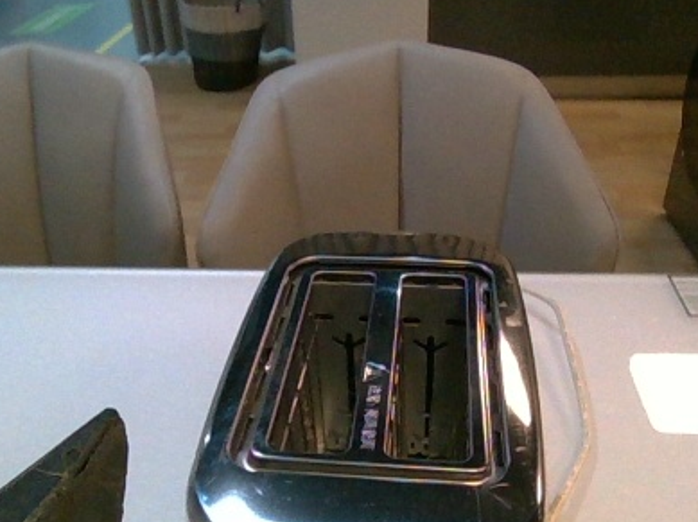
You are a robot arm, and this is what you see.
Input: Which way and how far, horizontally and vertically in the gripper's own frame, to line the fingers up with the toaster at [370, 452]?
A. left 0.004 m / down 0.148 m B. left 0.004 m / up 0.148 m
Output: A.
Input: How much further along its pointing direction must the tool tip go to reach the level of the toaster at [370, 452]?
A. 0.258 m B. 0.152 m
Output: B.
